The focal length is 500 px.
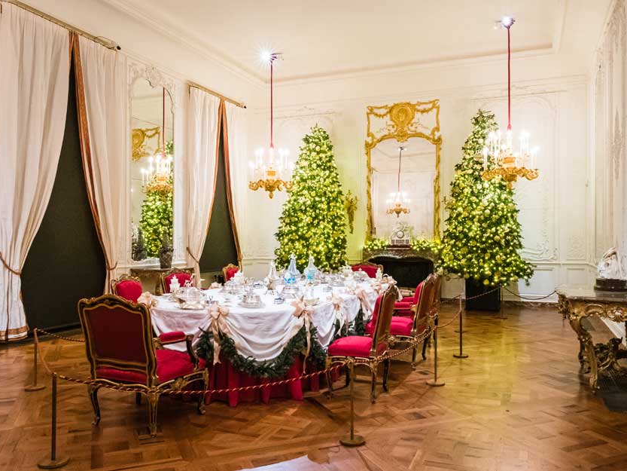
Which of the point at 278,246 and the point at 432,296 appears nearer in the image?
the point at 432,296

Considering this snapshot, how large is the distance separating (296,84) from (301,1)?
3.98 m

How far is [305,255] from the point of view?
34.2 ft

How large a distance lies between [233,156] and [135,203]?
128 inches

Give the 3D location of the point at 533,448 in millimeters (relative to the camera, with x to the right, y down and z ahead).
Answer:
(1470, 1425, 3303)

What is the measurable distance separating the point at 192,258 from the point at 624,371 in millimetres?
7451

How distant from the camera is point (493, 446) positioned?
3343mm

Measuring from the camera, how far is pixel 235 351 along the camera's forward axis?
4.15m

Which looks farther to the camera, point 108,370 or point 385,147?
point 385,147

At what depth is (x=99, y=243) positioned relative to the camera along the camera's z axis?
306 inches

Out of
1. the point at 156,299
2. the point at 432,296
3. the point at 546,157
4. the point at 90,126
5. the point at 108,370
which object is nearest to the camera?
the point at 108,370

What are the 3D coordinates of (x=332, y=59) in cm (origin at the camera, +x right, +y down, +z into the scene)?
(41, -378, 1071)

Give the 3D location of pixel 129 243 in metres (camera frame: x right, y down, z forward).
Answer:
(-3.05, 0.14, 8.30)

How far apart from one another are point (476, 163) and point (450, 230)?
137 cm

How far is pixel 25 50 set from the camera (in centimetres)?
664

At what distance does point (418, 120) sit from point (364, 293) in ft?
21.4

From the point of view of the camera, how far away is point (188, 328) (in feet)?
13.9

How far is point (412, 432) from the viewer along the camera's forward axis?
3.62 metres

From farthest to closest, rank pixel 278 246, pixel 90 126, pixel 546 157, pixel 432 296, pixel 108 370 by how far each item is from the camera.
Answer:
1. pixel 278 246
2. pixel 546 157
3. pixel 90 126
4. pixel 432 296
5. pixel 108 370

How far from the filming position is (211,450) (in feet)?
11.0

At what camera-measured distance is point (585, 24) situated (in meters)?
7.96

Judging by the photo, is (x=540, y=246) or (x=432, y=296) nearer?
(x=432, y=296)

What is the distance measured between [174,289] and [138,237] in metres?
4.07
